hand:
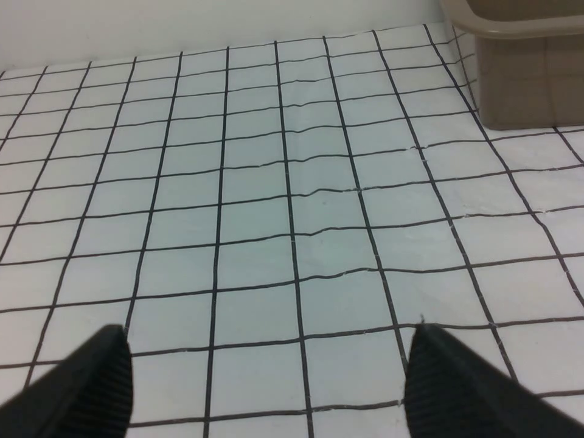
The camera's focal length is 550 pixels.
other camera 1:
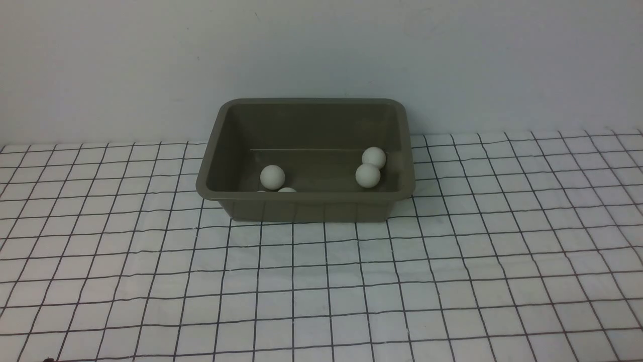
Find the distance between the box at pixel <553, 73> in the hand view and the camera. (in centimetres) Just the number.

36.1

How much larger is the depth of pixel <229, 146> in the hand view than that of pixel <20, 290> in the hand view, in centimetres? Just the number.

9.6

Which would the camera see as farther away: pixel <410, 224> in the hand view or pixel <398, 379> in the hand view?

pixel <410, 224> in the hand view

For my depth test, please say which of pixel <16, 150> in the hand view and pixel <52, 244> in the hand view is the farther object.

pixel <16, 150> in the hand view

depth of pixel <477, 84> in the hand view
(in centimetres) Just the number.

38.7

